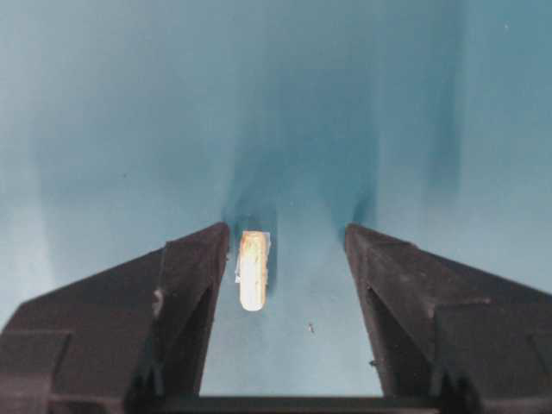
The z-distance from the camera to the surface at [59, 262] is 17.8cm.
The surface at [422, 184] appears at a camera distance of 17.2cm.
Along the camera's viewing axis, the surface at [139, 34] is 15.8cm out.
